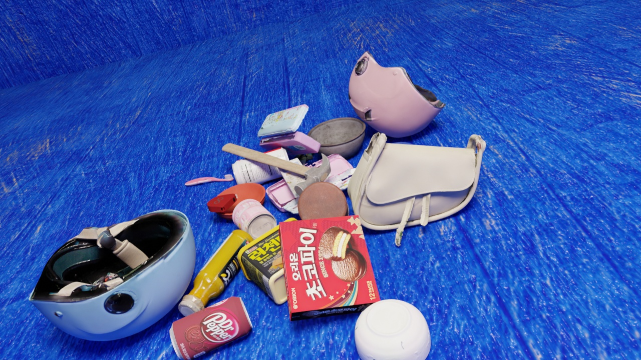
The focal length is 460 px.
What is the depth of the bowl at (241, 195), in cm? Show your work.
Opposite edges: (218, 214), (265, 191)
True size ≈ 11.7 cm
Apparent size = √((265 - 218)² + (214 - 191)²) = 52 px
Depth = focal length · true size / apparent size = 460 · 11.7 / 52 = 103.5 cm
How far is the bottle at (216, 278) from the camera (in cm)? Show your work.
Opposite edges: (248, 234), (183, 316)
True size ≈ 18.7 cm
Apparent size = √((248 - 183)² + (316 - 234)²) = 105 px
Depth = focal length · true size / apparent size = 460 · 18.7 / 105 = 81.9 cm
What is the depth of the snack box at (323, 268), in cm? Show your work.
Opposite edges: (323, 218), (335, 314)
True size ≈ 15.4 cm
Apparent size = √((335 - 323)² + (314 - 218)²) = 97 px
Depth = focal length · true size / apparent size = 460 · 15.4 / 97 = 73.0 cm
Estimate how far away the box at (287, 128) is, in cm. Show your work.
Opposite edges: (259, 143), (320, 143)
True size ≈ 14.9 cm
Apparent size = 320 - 259 = 61 px
Depth = focal length · true size / apparent size = 460 · 14.9 / 61 = 112.4 cm
